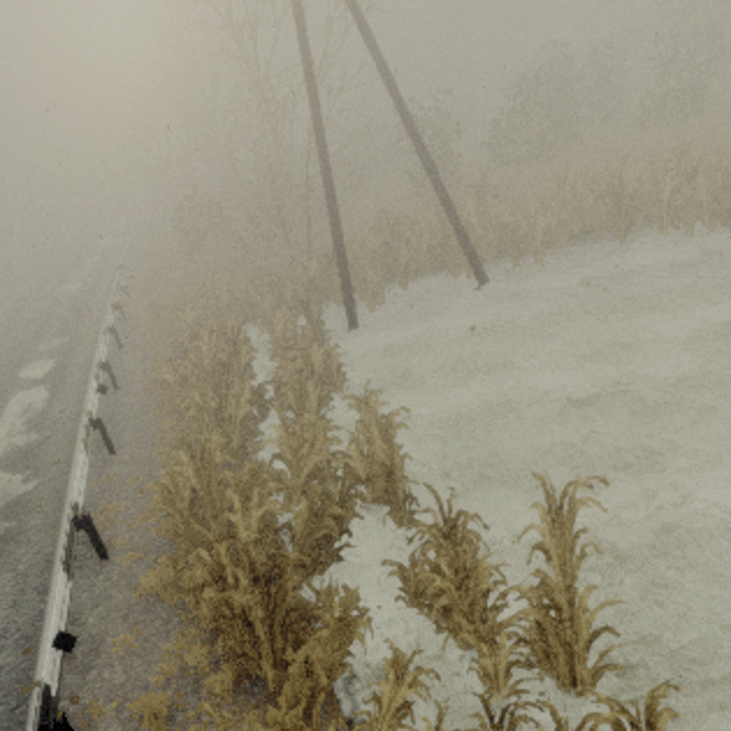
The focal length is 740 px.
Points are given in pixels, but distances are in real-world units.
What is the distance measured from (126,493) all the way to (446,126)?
25.4 meters

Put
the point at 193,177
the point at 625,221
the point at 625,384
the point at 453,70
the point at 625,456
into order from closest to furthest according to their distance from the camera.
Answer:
the point at 625,456, the point at 625,384, the point at 625,221, the point at 193,177, the point at 453,70

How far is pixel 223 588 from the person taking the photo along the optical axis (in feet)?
26.1

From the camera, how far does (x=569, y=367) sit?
16139 mm

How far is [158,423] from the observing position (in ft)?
57.7

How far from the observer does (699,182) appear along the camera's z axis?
21.0m

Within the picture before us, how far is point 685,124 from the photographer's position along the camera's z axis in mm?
32375

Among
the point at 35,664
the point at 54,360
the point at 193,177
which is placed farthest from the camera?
the point at 193,177

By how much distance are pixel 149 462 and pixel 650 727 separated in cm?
1168

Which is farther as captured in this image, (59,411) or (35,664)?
(59,411)

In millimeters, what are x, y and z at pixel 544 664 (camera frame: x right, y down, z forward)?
(1820, 3101, 7639)

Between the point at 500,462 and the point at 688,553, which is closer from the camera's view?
the point at 688,553

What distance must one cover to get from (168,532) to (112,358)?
1403cm

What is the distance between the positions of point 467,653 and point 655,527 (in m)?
3.61

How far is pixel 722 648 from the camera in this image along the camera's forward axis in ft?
27.5

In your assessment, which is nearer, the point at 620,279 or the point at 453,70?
the point at 620,279

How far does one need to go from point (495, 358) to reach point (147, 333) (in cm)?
1437

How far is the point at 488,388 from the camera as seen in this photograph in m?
16.1

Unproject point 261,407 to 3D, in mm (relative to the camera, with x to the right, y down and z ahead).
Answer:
(-2390, 978, 16653)

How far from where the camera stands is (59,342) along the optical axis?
1121 inches

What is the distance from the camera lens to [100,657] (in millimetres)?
9244

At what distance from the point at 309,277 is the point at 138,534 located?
1287 cm
